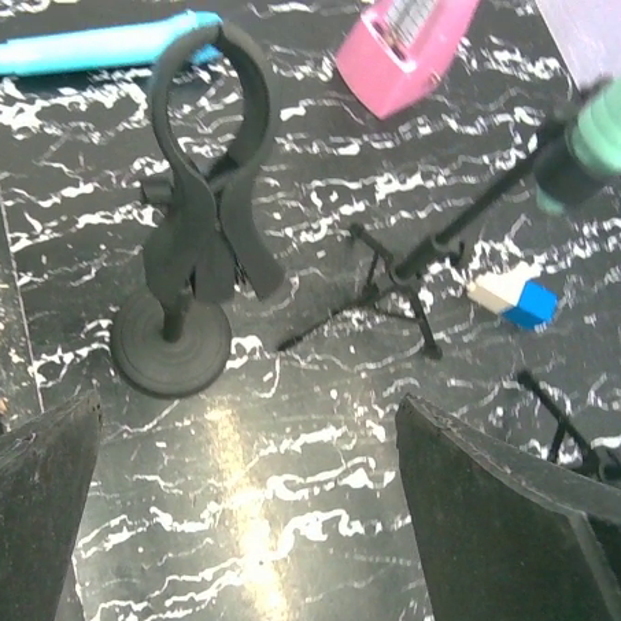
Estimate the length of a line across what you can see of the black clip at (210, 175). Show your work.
True span ~ 9.7 cm
Endpoints: (206, 28), (214, 304)
Span in the image = sqrt((214 - 206)**2 + (304 - 28)**2) = 276 px
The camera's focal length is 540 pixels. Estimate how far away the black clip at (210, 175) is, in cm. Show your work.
Distance = focal length * true span / span in the image = 540 * 9.7 / 276 = 19.0 cm
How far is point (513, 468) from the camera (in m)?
0.092
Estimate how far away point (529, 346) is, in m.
0.563
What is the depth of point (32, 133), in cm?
52.8
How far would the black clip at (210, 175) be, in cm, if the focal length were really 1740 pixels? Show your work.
Distance = focal length * true span / span in the image = 1740 * 9.7 / 276 = 61.2 cm
